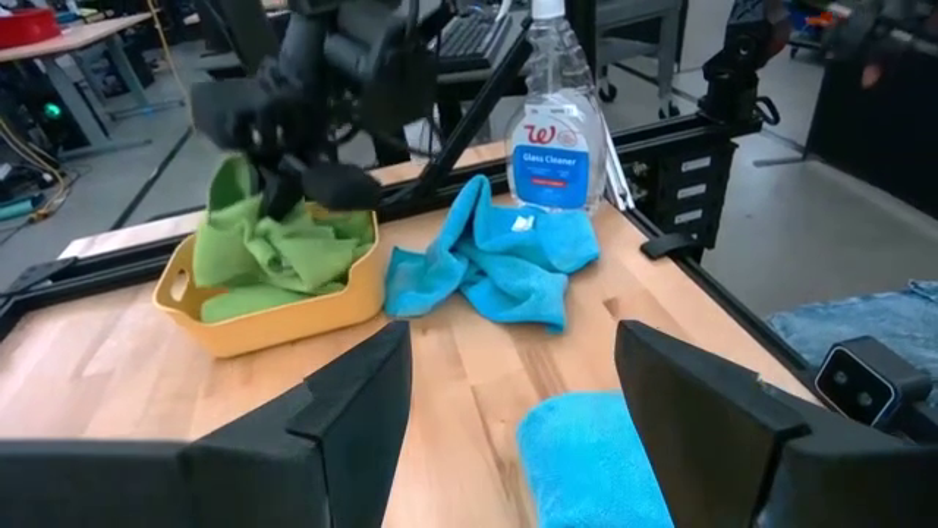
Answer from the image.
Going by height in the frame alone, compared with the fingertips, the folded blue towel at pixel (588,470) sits lower.
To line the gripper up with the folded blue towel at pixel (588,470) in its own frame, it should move 0.056 m to the right and 0.148 m down.
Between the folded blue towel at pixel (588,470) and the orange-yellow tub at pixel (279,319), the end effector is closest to the folded blue towel.
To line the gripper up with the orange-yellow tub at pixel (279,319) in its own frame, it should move 0.185 m to the left and 0.132 m down.
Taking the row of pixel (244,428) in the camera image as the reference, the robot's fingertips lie above it.
